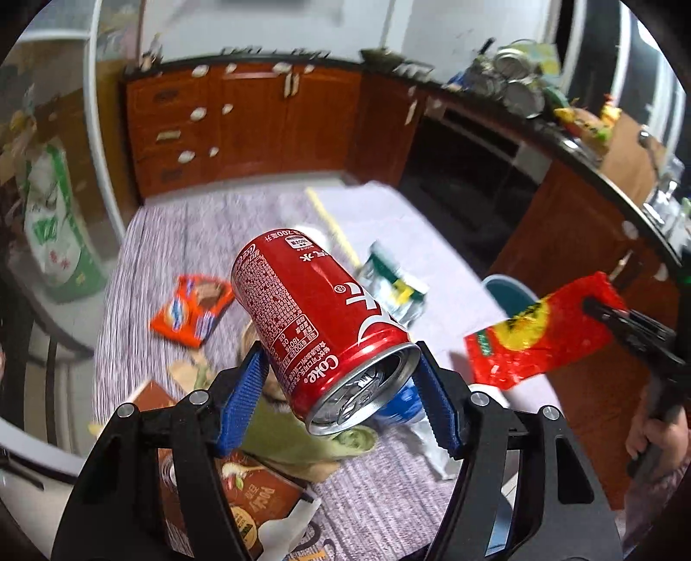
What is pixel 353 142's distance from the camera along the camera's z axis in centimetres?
145.3

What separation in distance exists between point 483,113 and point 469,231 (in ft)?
1.491

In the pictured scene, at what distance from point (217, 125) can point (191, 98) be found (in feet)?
0.698

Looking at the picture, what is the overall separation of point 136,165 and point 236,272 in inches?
56.23

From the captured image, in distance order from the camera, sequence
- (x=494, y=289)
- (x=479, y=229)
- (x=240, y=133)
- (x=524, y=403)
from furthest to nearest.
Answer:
(x=240, y=133), (x=479, y=229), (x=494, y=289), (x=524, y=403)

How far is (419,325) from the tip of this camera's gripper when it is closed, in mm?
239

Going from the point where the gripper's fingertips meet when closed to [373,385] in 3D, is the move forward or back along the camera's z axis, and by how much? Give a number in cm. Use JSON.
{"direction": "back", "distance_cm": 2.4}

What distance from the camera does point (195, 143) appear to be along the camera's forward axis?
42.59 inches

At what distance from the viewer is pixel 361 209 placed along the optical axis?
0.519 metres

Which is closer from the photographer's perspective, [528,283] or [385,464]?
[385,464]

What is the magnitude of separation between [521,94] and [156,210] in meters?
1.265

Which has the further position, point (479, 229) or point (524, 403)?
point (479, 229)

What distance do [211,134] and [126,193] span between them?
0.534 meters

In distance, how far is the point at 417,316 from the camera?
0.350 meters

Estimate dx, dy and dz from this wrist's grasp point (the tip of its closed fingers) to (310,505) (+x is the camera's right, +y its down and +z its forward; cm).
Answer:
(-2.4, 16.0, 3.6)

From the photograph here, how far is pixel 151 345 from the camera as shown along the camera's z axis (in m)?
0.248

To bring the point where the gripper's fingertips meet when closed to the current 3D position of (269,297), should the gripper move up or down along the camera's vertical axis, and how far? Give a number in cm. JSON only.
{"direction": "up", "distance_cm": 2.8}

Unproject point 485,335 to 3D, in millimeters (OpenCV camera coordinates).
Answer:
(171, 64, 270)

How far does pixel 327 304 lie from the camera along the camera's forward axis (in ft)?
0.311

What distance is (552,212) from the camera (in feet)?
1.907

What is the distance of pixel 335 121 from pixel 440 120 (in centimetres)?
69.2

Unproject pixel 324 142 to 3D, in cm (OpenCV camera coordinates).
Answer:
(-7.9, -81.6, 141.7)

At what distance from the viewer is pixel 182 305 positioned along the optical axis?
0.251 m

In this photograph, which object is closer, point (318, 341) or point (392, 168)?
point (318, 341)

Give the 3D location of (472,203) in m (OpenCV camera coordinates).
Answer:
(0.495, -0.284, 0.861)

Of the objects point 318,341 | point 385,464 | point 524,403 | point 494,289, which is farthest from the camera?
point 494,289

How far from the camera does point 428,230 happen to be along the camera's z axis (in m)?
0.512
